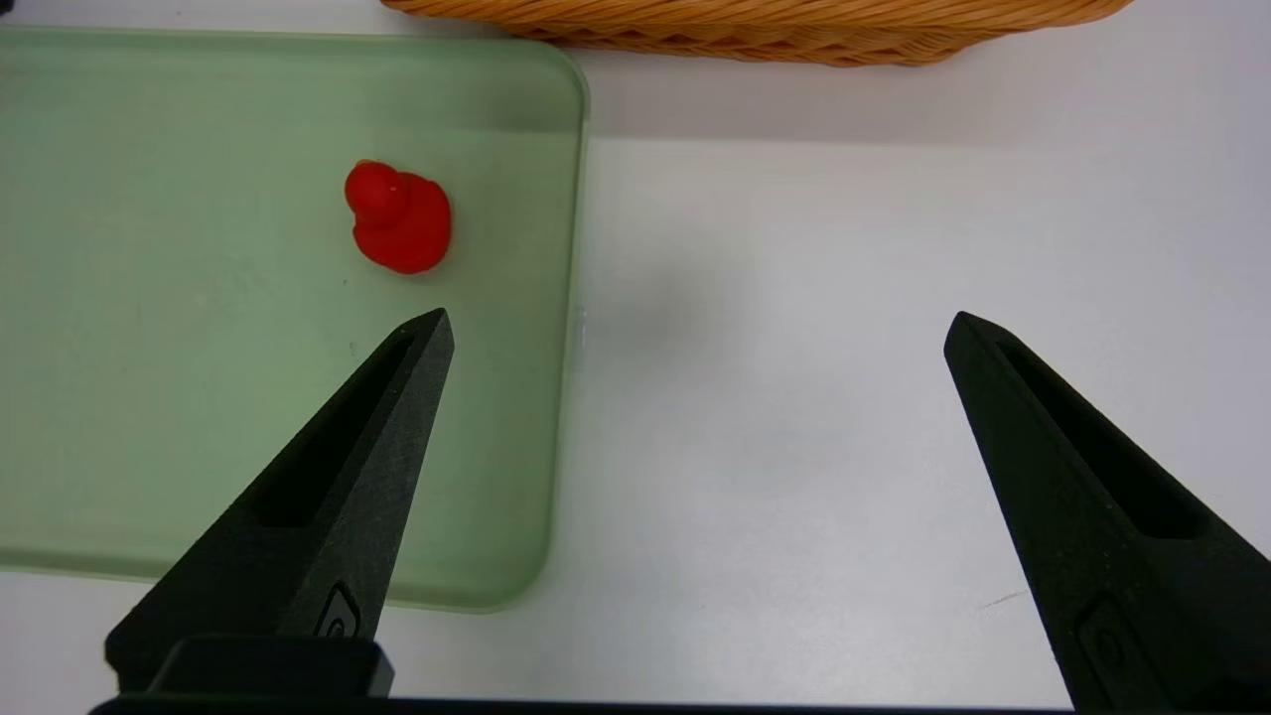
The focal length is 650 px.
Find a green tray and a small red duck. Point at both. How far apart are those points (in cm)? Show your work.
Green tray: at (150, 397), depth ≈ 31.3 cm
Small red duck: at (400, 218), depth ≈ 28.5 cm
Gap across the image ≈ 15.7 cm
Depth gap = 31.3 - 28.5 = 2.8 cm
Straight-line distance = sqrt(gap across the image^2 + depth gap^2) = sqrt(15.7^2 + 2.8^2) = 15.9 cm
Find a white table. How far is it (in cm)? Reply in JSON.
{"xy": [794, 397], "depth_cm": 29.8}
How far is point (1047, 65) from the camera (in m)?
0.311
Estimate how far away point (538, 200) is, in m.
0.315
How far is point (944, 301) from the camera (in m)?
0.299
